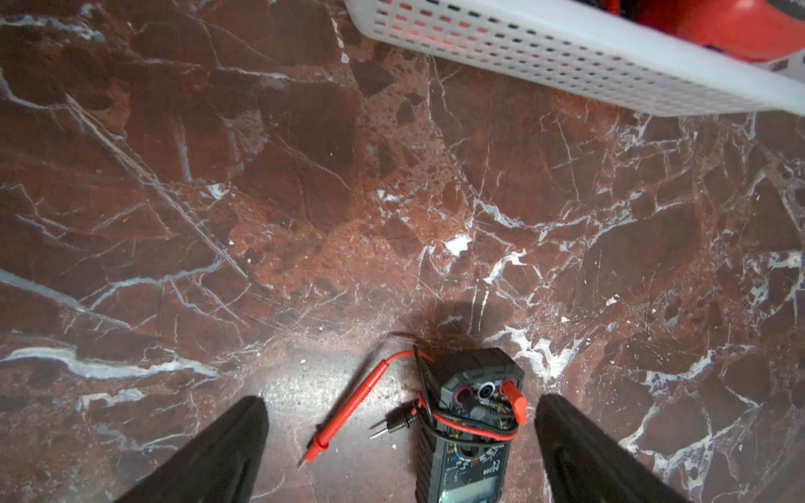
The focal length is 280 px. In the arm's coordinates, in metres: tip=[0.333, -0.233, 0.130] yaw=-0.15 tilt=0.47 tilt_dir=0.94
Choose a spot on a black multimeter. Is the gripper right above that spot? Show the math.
Black multimeter: at (471, 431)
Spot straight below the gripper: (364, 313)
Offset right in the image ≈ 0.058 m
Offset up in the image ≈ -0.058 m
Image right, in the arm's axes = (cos(yaw), sin(yaw)) = (cos(-0.15), sin(-0.15)) = (0.989, -0.149)
Image up, in the arm's axes = (-sin(yaw), cos(yaw)) = (0.149, 0.989)
Move = offset right * image right + offset up * image up = 0.058 * (0.989, -0.149) + (-0.058) * (0.149, 0.989) = (0.049, -0.066) m
New position = tip + move = (0.333, -0.233) + (0.049, -0.066) = (0.382, -0.299) m
Distance to move = sqrt(0.049^2 + (-0.066)^2) = 0.082 m
Lined up (within 0.02 m)? 0.082 >= 0.02, so no
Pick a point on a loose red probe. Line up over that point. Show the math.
Loose red probe: at (348, 414)
Spot straight below the gripper: (364, 313)
Offset right in the image ≈ -0.013 m
Offset up in the image ≈ -0.065 m
Image right, in the arm's axes = (cos(yaw), sin(yaw)) = (cos(-0.15), sin(-0.15)) = (0.989, -0.149)
Image up, in the arm's axes = (-sin(yaw), cos(yaw)) = (0.149, 0.989)
Move = offset right * image right + offset up * image up = -0.013 * (0.989, -0.149) + (-0.065) * (0.149, 0.989) = (-0.023, -0.062) m
New position = tip + move = (0.333, -0.233) + (-0.023, -0.062) = (0.310, -0.295) m
Distance to move = sqrt((-0.023)^2 + (-0.062)^2) = 0.066 m
Lined up before the move (within 0.02 m)? 0.066 >= 0.02, so no
